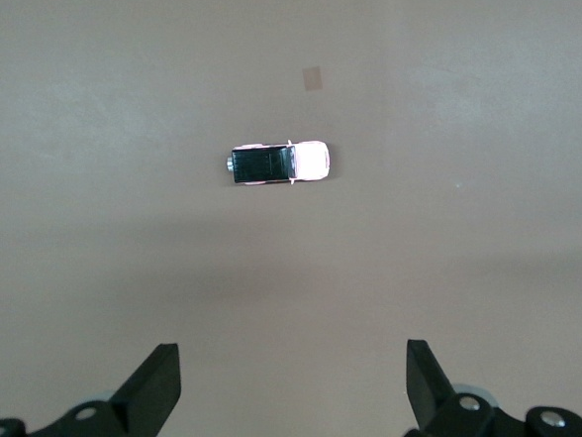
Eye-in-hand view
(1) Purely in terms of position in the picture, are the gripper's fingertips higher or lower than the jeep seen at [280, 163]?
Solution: lower
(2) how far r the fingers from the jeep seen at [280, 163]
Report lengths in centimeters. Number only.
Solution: 35.4
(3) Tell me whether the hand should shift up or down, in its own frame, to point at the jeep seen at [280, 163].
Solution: up
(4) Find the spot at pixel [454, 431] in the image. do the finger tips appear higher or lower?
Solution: higher
